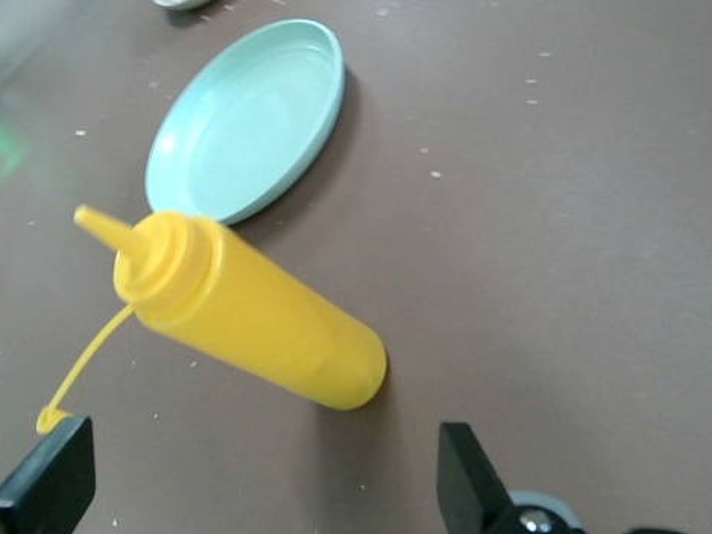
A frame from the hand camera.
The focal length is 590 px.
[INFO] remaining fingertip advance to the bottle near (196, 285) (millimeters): 51
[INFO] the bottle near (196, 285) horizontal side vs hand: left
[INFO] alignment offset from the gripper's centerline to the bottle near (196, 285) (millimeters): 30 to the left, then 31 up
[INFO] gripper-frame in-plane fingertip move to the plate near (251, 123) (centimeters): 3.5 to the left, then 10.2 up
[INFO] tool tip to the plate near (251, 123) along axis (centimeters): 34.2
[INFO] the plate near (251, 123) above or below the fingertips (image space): above
